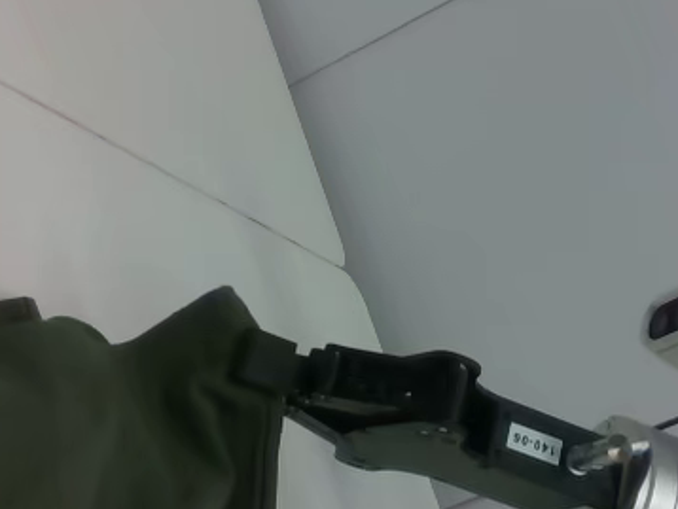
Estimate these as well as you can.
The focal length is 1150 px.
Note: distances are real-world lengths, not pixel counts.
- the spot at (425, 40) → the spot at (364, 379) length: 51.9 centimetres.
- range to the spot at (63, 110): 55.8 centimetres.
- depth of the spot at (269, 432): 48.9 centimetres.
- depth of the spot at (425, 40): 93.2 centimetres.
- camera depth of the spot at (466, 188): 89.8 centimetres.
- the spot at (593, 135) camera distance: 86.7 centimetres.
